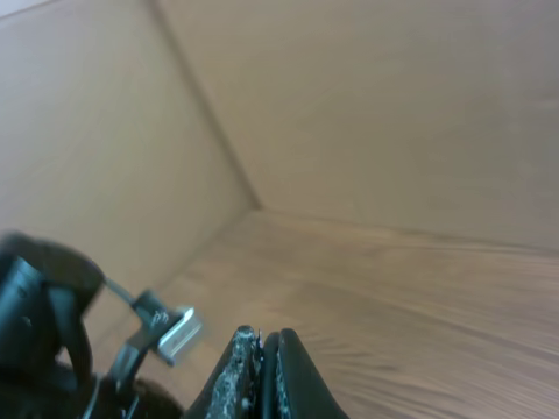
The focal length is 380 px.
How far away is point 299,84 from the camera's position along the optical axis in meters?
0.661

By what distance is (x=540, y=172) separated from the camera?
0.471m

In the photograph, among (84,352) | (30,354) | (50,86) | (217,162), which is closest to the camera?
(30,354)

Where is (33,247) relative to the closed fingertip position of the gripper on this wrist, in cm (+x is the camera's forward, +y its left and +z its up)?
(14.5, 15.7, 1.0)

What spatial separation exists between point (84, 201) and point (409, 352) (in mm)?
703

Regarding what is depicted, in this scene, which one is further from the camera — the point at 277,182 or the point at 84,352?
the point at 277,182

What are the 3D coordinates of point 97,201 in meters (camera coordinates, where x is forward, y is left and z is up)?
(0.829, 0.404, 0.017)

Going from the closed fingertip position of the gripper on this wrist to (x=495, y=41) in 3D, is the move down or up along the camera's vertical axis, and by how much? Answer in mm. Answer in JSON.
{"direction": "up", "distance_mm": 221}

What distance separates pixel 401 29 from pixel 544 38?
0.524 ft

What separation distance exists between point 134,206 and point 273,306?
1.379ft

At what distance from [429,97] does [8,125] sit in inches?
29.38

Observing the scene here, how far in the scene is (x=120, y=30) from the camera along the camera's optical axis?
811 mm

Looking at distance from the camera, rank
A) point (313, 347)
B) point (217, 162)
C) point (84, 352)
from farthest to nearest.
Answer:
point (217, 162)
point (313, 347)
point (84, 352)

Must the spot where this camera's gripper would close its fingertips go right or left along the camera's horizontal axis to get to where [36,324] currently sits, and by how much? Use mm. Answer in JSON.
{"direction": "left", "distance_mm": 144}

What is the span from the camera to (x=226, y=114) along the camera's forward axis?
88.6 cm

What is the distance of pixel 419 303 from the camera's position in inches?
21.94

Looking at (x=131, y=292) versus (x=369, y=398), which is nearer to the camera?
(x=369, y=398)

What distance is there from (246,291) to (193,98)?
0.494 meters

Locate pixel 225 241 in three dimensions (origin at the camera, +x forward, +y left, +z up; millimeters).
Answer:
(1017, 146, -86)

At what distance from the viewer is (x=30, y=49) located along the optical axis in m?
0.715

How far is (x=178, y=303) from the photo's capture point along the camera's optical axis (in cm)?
86.7

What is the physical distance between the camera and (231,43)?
721 millimetres

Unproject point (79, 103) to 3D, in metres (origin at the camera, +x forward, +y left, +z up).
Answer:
(0.782, 0.420, 0.224)

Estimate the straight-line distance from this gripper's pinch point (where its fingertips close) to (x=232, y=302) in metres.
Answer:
0.705

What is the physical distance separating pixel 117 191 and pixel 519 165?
2.537 ft

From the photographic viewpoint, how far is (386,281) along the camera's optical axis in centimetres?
62.7

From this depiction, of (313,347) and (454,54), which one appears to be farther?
(313,347)
